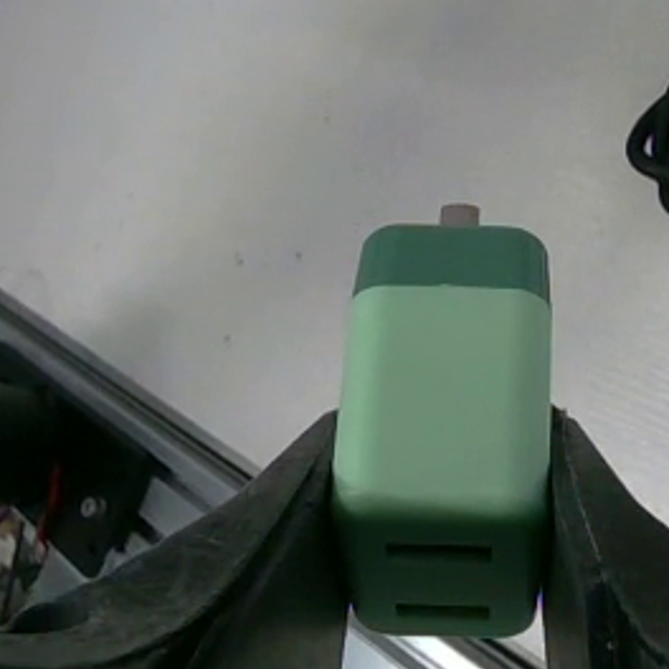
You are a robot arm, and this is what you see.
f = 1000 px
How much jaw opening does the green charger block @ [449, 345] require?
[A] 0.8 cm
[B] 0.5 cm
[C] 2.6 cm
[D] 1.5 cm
C
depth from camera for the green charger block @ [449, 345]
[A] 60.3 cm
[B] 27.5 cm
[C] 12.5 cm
C
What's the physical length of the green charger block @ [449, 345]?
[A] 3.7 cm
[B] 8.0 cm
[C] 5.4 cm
C
